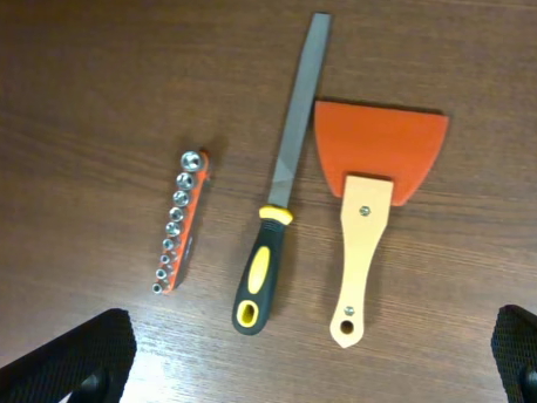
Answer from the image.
Image vertical correction to aim the fingers at the grey blade @ (x=313, y=50)	Up.
the orange-bladed scraper @ (x=379, y=143) distance to camera	28 cm.
the grey blade @ (x=313, y=50) along-axis offset from the jaw tips	24 cm.
side offset from the gripper to the orange-bladed scraper @ (x=379, y=143)	Right 5 cm.
